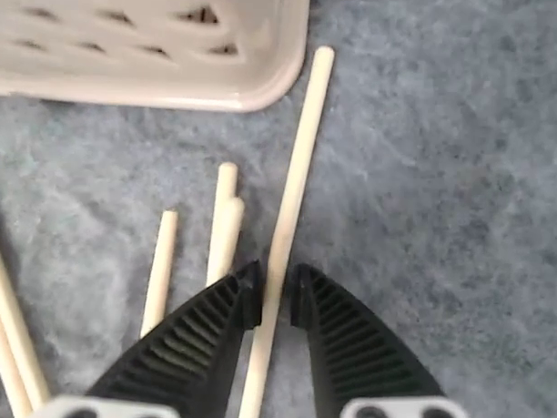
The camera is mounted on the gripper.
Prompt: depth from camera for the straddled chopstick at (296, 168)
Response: 12.1 centimeters

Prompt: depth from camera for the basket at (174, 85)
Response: 12.3 centimeters

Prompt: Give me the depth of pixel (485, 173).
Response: 11.5 centimeters

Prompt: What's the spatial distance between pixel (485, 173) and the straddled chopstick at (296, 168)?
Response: 5.4 centimeters

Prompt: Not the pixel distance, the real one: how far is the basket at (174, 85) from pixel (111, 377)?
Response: 8.1 centimeters

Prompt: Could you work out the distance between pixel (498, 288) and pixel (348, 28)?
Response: 8.7 centimeters

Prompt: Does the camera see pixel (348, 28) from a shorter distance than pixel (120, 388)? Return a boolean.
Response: False

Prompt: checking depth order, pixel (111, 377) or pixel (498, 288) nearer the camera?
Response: Pixel (111, 377)

